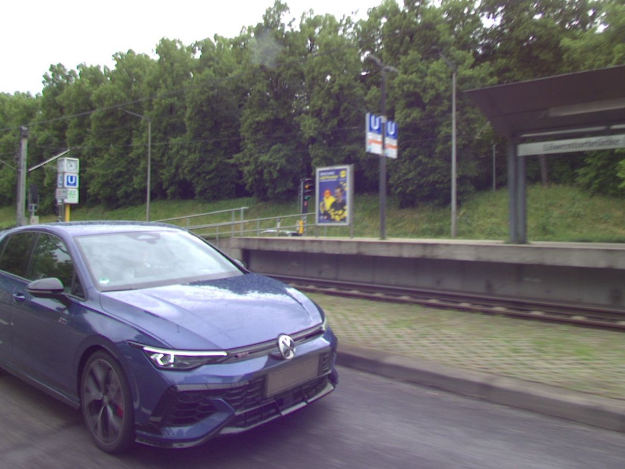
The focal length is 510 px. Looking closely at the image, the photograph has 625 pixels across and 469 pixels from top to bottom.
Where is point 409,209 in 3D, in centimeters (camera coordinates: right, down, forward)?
(677, -176, 3572)

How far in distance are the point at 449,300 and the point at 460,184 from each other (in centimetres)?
2441

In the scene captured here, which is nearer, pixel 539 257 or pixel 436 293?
pixel 539 257

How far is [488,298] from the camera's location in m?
9.83

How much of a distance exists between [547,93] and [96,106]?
54.4 metres

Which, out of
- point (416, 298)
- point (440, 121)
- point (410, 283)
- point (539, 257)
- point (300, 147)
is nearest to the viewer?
point (539, 257)

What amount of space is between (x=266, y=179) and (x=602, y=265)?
109ft

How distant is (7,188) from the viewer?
206ft

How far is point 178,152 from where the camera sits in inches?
1888

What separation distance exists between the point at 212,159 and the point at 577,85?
3908 centimetres

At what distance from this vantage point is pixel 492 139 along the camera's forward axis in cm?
4369

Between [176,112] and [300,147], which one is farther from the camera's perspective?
[176,112]

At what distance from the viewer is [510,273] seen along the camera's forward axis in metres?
10.8

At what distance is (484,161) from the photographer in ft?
139

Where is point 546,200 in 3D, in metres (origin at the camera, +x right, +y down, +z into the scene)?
(14.14, -2.04, 30.85)

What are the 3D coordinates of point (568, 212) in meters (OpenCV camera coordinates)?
(14.27, -1.23, 28.58)

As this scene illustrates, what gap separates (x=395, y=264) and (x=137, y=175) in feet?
151

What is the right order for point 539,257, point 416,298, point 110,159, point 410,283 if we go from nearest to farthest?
point 539,257, point 416,298, point 410,283, point 110,159

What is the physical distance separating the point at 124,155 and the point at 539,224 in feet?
139

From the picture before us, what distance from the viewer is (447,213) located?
32828 millimetres

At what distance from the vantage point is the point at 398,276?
12.6 m

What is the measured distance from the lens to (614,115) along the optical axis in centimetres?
1099
